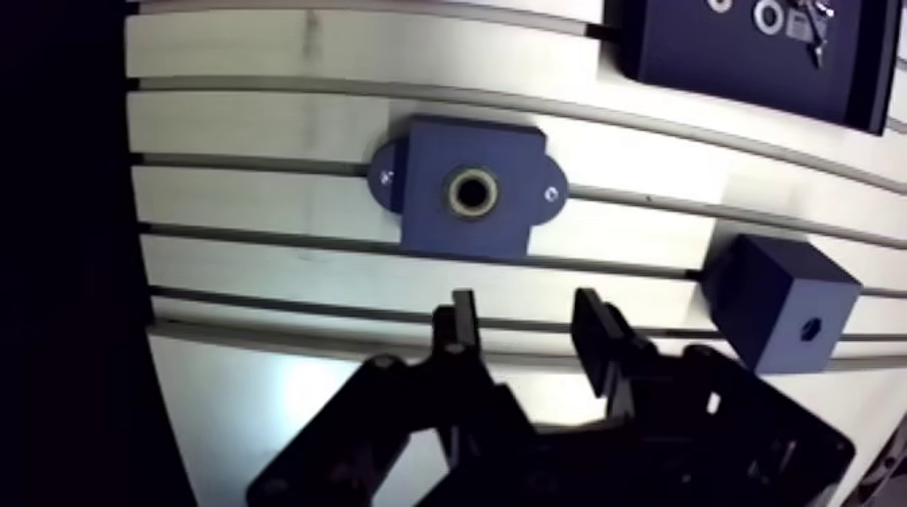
1. Answer with the object that is smaller in real life, the bearing at x=473, y=175 or the housing at x=429, y=216.
The bearing
2. Work out the camera-relative left/right, up/down and forward/back move that takes the housing at x=429, y=216 to the spot where the bearing at x=473, y=175 is. Measure in metres.
0.023 m right / 0.021 m up / 0.012 m back
